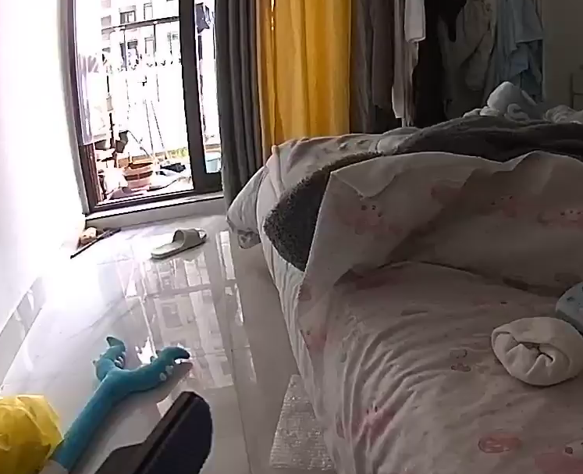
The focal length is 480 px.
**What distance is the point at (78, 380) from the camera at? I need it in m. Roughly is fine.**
Around 1.15 metres.

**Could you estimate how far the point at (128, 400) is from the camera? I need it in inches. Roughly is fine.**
Roughly 42 inches from the viewpoint.

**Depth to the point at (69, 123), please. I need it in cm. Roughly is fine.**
Maybe 218 centimetres.

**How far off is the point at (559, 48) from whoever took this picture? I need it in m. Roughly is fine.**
Estimated at 2.25 metres.

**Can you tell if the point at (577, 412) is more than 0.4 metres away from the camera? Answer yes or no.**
no

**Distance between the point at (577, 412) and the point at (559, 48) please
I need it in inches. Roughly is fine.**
Just about 104 inches.

